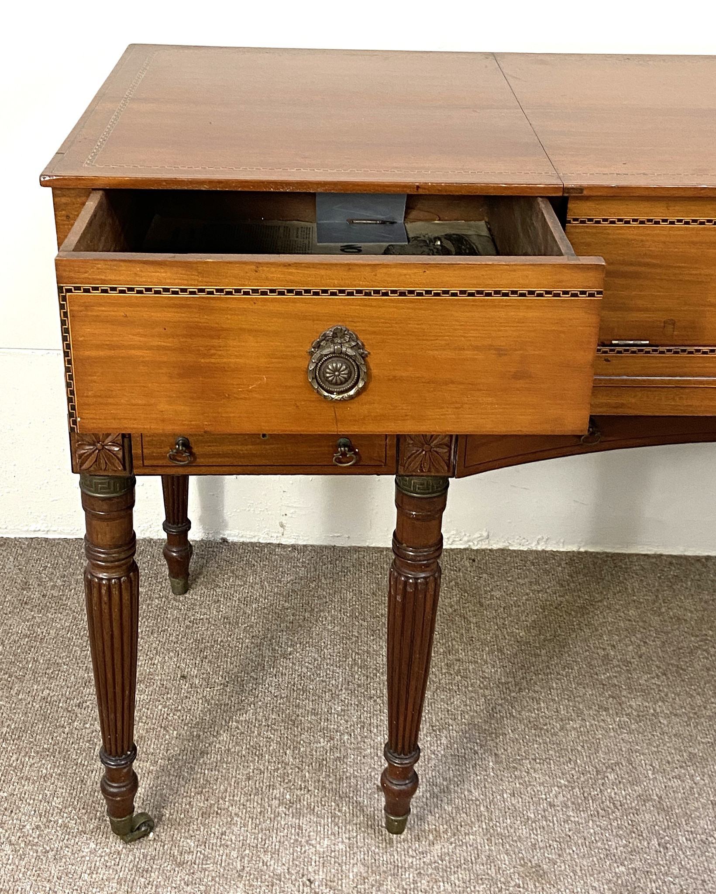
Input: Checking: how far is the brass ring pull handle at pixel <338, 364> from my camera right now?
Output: approximately 173.9 cm
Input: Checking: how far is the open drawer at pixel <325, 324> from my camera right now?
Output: approximately 172.9 cm
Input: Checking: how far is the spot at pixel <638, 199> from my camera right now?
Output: approximately 189.4 cm
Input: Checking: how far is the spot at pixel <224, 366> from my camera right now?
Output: approximately 173.9 cm
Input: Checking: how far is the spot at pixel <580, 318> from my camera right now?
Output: approximately 173.2 cm
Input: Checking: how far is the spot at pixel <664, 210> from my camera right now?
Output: approximately 190.0 cm
